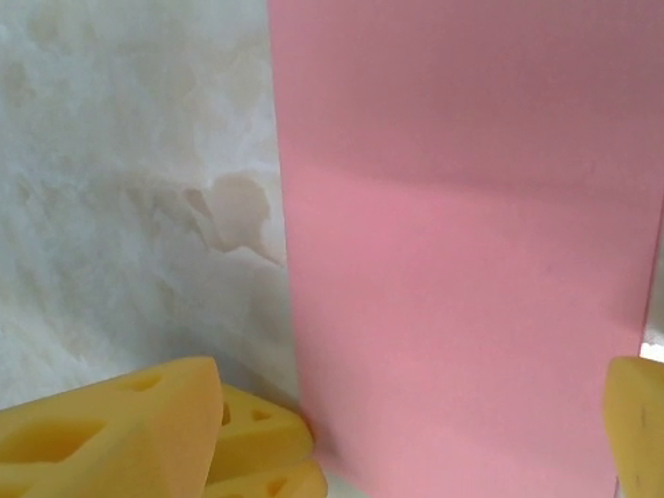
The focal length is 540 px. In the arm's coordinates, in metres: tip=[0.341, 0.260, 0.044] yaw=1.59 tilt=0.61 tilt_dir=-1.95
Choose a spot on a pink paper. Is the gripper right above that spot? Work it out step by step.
Pink paper: pixel (483, 7)
Going straight down, the gripper lands at: (495, 306)
Error right in the image ≈ -0.003 m
Error up in the image ≈ 0.064 m
Image right, in the arm's axes = (cos(yaw), sin(yaw)) = (cos(1.59), sin(1.59)) = (-0.019, 1.000)
Image up, in the arm's axes = (-sin(yaw), cos(yaw)) = (-1.000, -0.019)
Move = error right × image right + error up × image up = -0.003 × (-0.019, 1.000) + 0.064 × (-1.000, -0.019) = (-0.064, -0.004) m
New position = tip + move = (0.341, 0.260) + (-0.064, -0.004) = (0.277, 0.256) m
Length of the move = √((-0.064)² + (-0.004)²) = 0.064 m
Lined up (within 0.02 m)? 0.064 ≥ 0.02, so no
